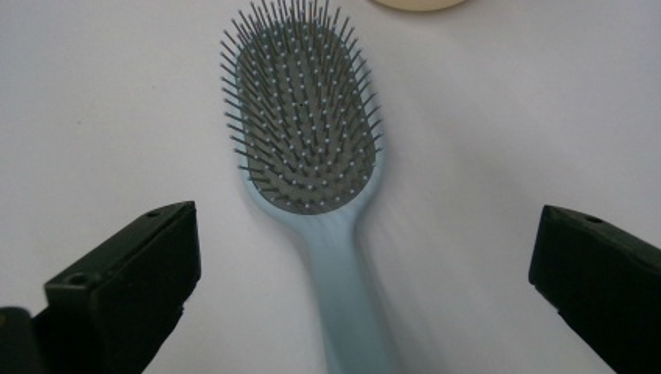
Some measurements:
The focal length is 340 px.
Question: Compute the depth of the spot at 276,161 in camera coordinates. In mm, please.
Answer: About 163 millimetres.

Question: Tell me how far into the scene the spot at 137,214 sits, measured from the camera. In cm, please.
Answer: About 18.0 centimetres.

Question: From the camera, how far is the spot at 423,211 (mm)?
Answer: About 173 millimetres.

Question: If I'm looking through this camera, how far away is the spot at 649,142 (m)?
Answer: About 0.178 metres.

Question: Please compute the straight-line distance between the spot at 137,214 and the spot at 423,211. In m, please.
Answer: About 0.150 metres.

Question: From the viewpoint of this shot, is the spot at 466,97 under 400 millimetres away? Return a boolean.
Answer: True

